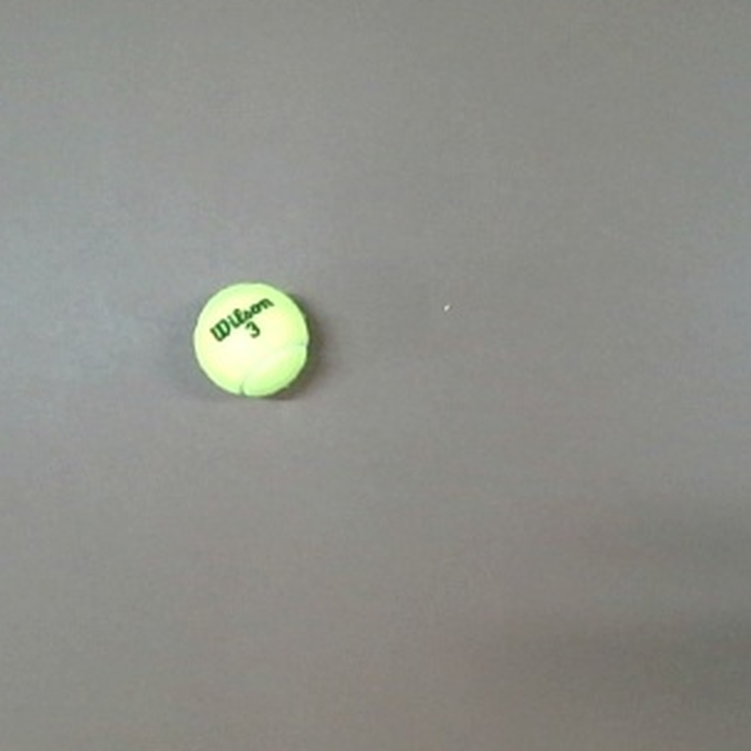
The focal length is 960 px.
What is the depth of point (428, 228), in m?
0.610
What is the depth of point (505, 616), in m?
0.631
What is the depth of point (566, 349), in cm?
61.4
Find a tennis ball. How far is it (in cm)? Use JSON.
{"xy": [253, 339], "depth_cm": 56.3}
